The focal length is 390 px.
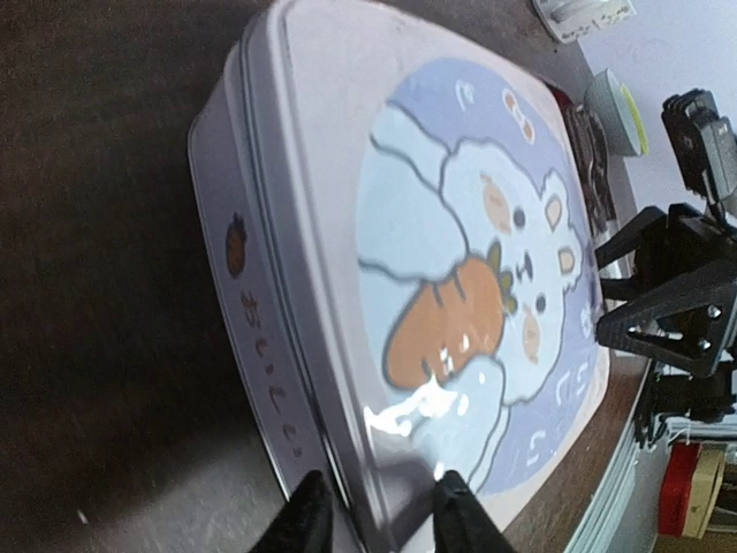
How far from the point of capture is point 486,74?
0.428 ft

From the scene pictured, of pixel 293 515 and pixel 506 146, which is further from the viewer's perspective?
pixel 506 146

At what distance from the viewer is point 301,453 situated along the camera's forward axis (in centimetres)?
9.8

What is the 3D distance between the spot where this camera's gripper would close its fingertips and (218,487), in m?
0.06

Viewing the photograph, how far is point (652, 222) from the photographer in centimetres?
19.1

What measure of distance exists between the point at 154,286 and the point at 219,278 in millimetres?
23

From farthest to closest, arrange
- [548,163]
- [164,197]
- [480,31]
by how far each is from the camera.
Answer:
[480,31]
[548,163]
[164,197]

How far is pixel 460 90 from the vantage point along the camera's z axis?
4.49 inches

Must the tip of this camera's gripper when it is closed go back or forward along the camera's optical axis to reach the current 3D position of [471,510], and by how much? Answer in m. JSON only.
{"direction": "back", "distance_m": 0.022}

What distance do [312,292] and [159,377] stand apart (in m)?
0.07

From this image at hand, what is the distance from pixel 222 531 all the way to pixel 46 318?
93 mm

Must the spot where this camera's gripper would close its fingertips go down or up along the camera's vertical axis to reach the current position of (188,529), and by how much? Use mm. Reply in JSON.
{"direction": "down", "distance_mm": 30}

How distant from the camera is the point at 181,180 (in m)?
0.12

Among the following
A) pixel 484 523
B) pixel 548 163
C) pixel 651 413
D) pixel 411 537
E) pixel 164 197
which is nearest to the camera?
pixel 484 523

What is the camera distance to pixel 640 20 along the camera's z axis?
17.69 inches

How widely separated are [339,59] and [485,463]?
0.12m

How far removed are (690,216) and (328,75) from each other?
9.13 inches

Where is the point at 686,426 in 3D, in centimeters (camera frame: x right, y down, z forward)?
(66.2, 29.8, 61.4)

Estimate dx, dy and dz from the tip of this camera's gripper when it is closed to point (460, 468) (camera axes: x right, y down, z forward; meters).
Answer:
(0.022, -0.002, 0.006)

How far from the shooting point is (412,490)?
0.287 feet

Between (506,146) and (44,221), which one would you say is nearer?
(44,221)

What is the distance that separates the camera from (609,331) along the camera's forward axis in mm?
168

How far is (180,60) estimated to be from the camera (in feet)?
0.39

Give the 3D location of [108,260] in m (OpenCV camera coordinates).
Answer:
(-0.085, -0.008, 0.102)

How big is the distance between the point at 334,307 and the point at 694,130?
7.25 inches

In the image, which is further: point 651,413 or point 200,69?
point 651,413

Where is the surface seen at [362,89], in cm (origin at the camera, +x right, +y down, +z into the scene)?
(-0.4, -4.8, 8.6)
